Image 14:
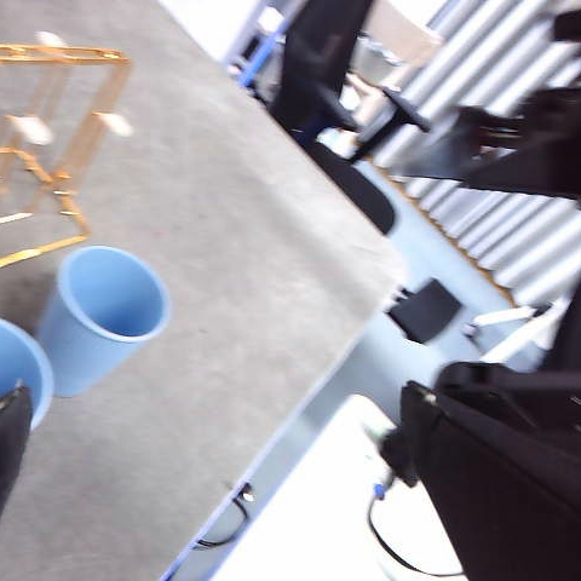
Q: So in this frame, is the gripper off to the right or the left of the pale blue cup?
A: Right
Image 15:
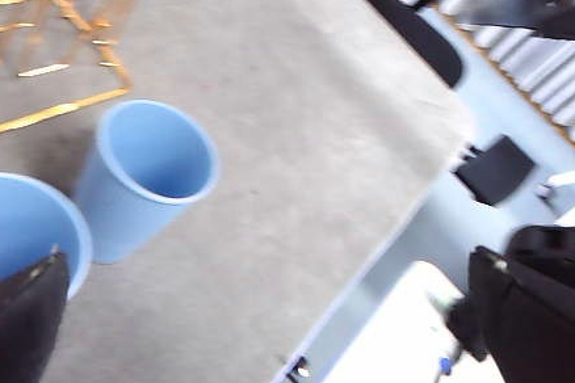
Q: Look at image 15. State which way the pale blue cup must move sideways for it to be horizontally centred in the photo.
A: Right
